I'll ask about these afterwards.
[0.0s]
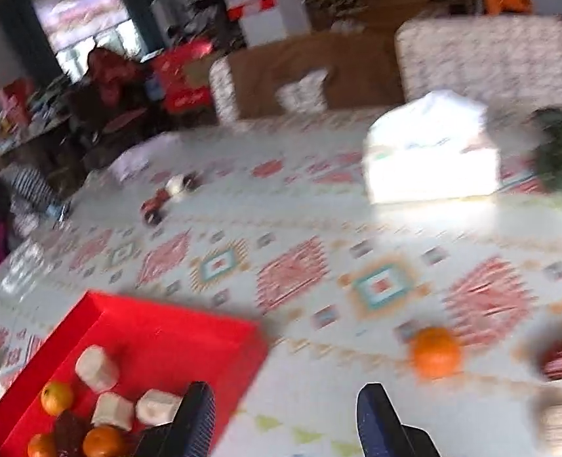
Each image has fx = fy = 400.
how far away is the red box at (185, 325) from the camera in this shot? 34.3 centimeters
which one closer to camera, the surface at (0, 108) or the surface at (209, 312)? The surface at (209, 312)
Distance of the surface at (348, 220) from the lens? 43.2 centimeters
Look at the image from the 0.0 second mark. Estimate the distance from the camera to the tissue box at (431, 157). 39.1 centimeters
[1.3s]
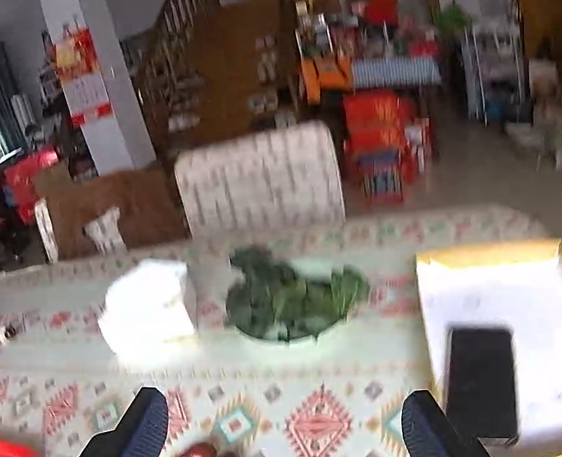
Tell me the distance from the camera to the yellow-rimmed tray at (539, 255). 49.5 centimeters
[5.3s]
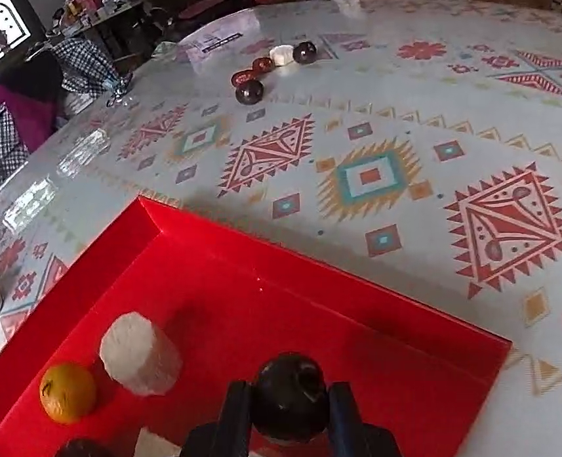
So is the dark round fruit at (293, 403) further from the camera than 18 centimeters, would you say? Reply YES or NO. NO
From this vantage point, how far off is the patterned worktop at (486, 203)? 20.8 centimeters
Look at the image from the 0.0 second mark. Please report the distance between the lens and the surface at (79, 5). 508.0 centimeters
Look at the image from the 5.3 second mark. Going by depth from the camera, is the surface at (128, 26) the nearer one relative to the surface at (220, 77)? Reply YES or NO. NO
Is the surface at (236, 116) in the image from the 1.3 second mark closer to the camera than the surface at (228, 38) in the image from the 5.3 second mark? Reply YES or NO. NO
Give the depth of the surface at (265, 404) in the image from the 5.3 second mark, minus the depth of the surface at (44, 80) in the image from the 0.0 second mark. -466.1 centimeters
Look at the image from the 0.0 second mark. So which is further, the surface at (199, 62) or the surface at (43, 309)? The surface at (199, 62)
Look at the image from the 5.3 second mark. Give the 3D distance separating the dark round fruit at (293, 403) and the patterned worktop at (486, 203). 16.5 centimeters
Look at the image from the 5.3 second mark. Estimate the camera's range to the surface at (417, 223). 21.3 centimeters
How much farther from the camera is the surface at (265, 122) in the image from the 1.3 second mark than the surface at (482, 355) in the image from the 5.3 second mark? 318.5 centimeters
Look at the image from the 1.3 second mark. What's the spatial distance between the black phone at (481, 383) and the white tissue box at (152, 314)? 43.4 centimeters
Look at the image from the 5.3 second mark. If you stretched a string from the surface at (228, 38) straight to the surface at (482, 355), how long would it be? 64.7 centimeters
